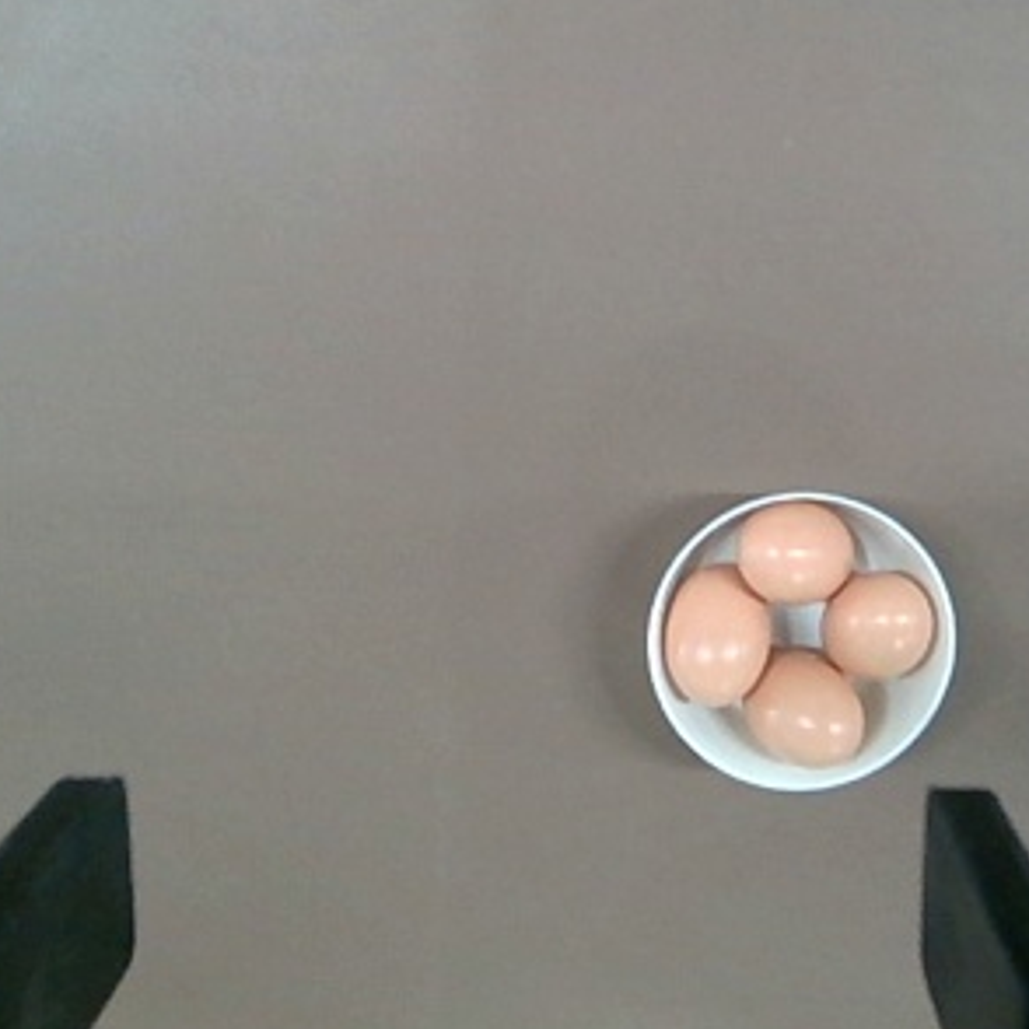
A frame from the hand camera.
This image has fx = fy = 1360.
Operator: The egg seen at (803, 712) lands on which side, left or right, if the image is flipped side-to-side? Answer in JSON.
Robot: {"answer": "left"}
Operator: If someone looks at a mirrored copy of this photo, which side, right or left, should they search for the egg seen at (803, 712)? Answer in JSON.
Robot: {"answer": "left"}
